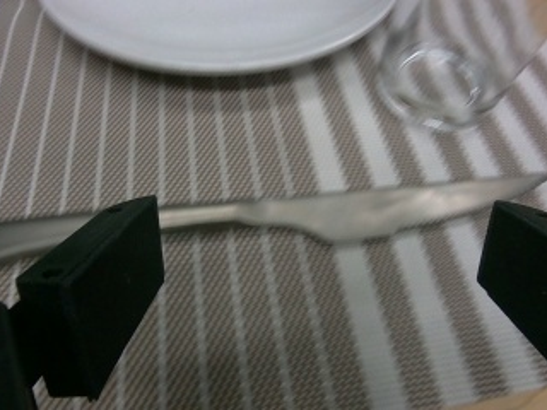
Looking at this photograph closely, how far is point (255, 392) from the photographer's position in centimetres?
11.5

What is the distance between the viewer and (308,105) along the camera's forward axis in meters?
0.172

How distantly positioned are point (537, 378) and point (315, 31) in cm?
16.9

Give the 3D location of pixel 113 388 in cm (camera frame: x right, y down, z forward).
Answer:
(-4.9, 5.7, 11.5)

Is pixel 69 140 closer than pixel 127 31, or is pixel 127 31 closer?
pixel 69 140

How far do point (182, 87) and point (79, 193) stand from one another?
6.7cm

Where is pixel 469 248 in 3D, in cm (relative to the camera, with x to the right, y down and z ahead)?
(7.5, 1.7, 13.8)

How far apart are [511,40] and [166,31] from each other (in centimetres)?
15.4

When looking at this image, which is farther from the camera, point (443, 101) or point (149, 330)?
point (443, 101)

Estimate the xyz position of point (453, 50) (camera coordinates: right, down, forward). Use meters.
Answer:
(0.065, -0.056, 0.131)

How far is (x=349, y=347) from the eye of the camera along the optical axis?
121 millimetres

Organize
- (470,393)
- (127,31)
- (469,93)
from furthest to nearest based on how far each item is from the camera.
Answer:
(127,31)
(469,93)
(470,393)

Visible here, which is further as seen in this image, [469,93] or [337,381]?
[469,93]

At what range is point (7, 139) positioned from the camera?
0.160 m

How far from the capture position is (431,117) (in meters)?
0.162

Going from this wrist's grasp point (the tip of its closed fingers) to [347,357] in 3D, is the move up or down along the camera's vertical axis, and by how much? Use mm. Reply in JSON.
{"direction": "down", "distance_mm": 43}

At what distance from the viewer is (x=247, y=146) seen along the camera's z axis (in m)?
0.160

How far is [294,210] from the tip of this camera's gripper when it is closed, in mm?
29

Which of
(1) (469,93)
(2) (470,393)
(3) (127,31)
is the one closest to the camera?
(2) (470,393)

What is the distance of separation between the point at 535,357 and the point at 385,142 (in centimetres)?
9.7

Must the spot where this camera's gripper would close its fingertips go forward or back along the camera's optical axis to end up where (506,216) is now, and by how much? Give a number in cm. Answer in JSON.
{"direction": "back", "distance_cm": 3.3}

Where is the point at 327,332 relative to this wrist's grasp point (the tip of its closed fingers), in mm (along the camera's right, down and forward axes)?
(4, 36, 11)

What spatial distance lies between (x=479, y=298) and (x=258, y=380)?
8.2cm

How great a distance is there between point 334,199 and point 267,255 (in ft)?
0.110

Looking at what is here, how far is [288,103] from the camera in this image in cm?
17.2

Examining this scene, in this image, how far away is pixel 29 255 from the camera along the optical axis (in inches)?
5.24

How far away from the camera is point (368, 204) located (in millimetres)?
142
